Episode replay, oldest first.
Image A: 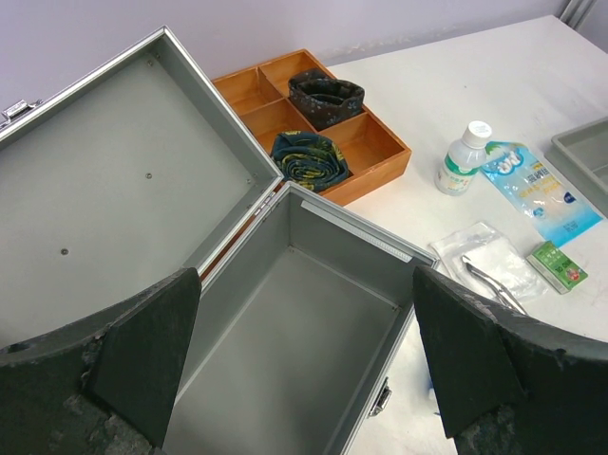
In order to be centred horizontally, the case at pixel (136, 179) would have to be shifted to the right.
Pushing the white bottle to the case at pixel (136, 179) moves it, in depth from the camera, closer
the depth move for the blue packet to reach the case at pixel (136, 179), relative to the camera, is closer
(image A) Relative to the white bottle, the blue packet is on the right in the image.
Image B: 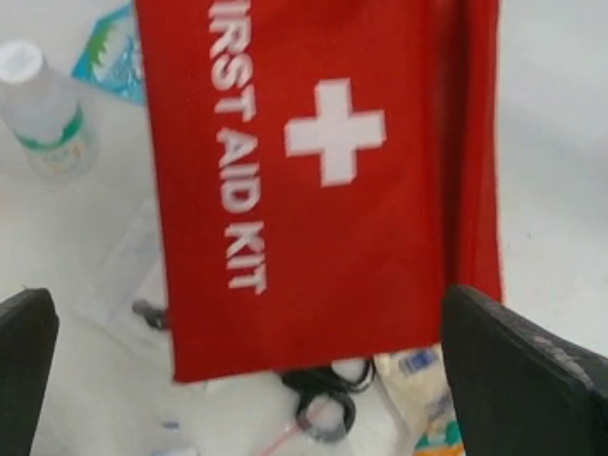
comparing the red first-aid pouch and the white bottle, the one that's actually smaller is the white bottle.
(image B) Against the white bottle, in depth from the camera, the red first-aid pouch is closer.
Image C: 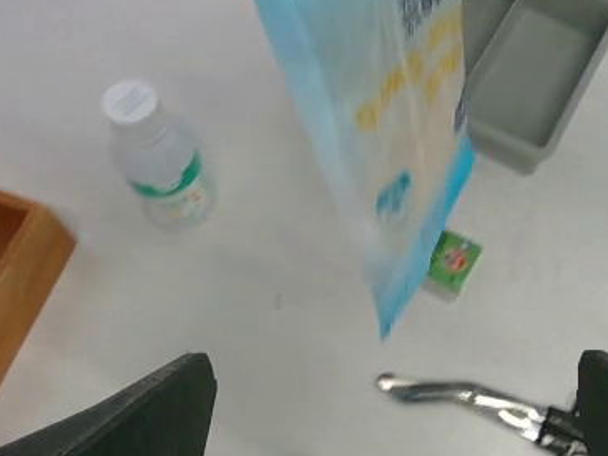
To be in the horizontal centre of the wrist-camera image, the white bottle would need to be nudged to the right.
